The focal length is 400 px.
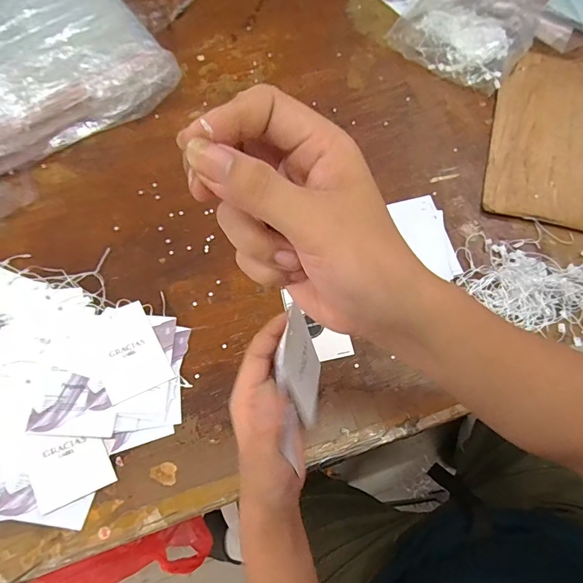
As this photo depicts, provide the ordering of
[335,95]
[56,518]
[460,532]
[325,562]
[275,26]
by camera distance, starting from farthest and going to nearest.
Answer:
[275,26] → [335,95] → [325,562] → [460,532] → [56,518]

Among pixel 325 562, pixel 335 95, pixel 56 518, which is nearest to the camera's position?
pixel 56 518

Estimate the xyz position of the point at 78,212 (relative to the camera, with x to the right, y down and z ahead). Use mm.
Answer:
(-251, -90, 527)

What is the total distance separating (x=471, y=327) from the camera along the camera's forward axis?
221mm

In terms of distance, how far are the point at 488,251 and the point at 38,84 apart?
0.556 meters

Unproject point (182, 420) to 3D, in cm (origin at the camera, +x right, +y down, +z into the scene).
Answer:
(-10.4, 12.7, 39.1)

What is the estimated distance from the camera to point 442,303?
20.7 cm

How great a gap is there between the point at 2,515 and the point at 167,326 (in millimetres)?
211

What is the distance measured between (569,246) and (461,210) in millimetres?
128

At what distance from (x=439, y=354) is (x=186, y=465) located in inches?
10.64

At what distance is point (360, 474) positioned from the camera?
98.0cm

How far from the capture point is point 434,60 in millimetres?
592

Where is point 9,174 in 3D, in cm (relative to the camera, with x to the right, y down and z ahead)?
(-35.0, -14.1, 56.7)

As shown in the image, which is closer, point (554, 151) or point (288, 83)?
point (554, 151)

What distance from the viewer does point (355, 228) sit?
177mm

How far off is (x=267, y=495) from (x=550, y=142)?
528 millimetres

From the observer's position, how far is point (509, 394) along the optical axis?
0.766 ft

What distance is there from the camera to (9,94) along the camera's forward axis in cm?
52.4

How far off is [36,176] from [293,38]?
15.70 inches

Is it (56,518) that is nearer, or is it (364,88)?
(56,518)

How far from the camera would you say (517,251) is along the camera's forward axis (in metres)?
0.444

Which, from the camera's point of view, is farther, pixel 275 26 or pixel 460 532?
pixel 275 26

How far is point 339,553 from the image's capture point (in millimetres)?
467
